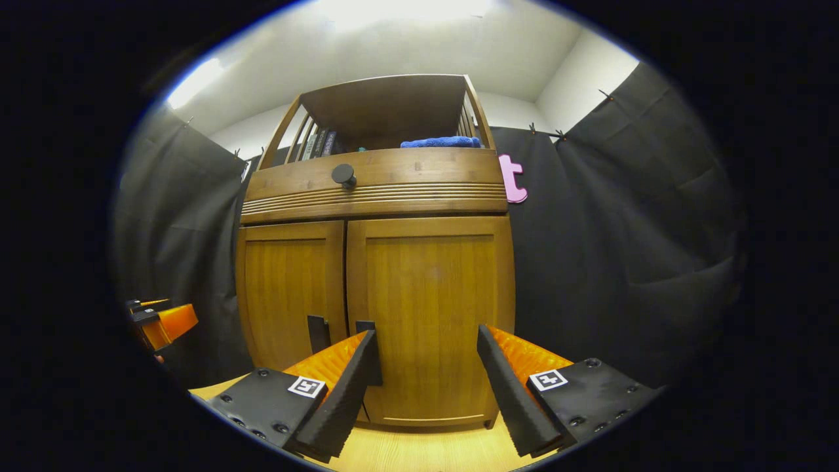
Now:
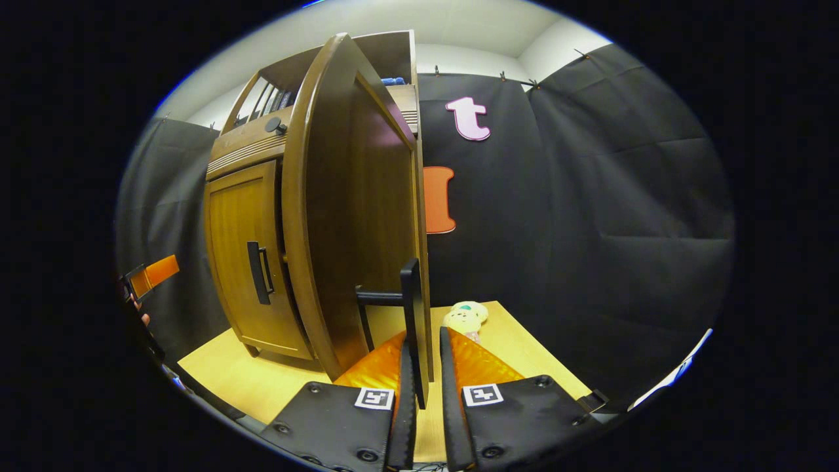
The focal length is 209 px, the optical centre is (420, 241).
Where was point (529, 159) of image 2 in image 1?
[562, 218]
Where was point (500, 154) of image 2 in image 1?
[537, 216]
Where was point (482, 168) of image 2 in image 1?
[522, 232]
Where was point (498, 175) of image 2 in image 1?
[535, 236]
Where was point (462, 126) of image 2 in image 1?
hidden
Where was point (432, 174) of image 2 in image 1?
hidden
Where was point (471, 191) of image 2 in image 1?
hidden
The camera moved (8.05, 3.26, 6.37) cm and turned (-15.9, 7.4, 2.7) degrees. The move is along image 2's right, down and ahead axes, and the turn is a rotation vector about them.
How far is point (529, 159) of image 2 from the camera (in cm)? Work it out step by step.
Match in image 1: (562, 218)
Lens distortion: too large to triangulate
Depth by eye ≈ 89.3 cm
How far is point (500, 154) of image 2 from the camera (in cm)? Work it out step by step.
Match in image 1: (537, 216)
Lens distortion: too large to triangulate
Depth by eye ≈ 89.3 cm
